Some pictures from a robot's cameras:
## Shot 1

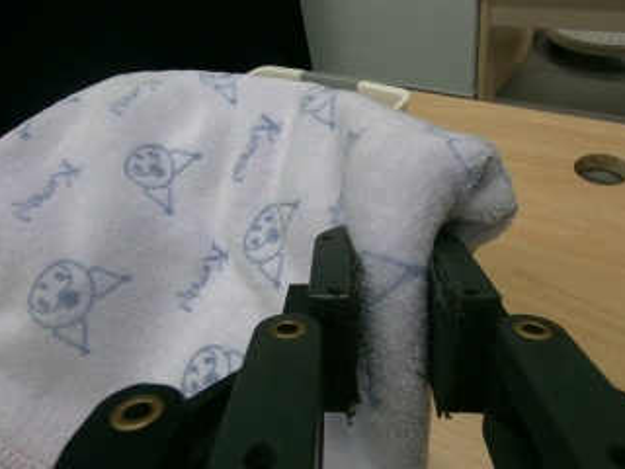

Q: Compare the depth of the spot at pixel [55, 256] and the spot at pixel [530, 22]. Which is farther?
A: the spot at pixel [530, 22]
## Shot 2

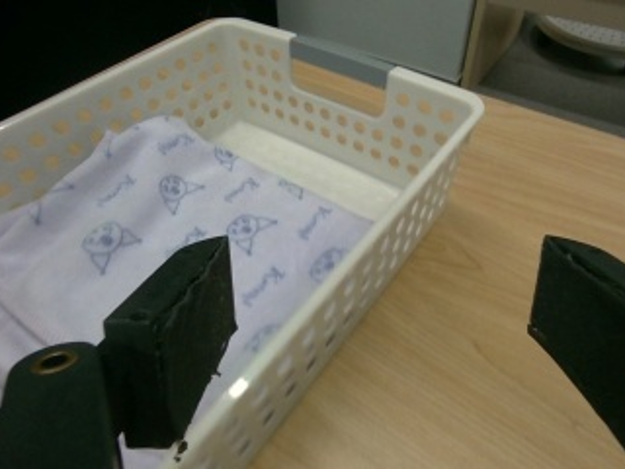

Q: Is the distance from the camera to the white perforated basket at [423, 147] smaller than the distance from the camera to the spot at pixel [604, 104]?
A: yes
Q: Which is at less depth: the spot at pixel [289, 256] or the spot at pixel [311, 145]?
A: the spot at pixel [289, 256]
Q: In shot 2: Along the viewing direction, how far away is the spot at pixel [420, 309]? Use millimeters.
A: 238 mm
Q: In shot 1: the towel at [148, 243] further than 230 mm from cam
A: no
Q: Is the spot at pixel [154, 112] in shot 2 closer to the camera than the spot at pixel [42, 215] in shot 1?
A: no
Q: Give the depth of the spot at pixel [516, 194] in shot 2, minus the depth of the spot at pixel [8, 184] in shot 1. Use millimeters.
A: 146 mm
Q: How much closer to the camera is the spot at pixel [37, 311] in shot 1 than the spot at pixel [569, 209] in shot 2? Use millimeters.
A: 146 mm
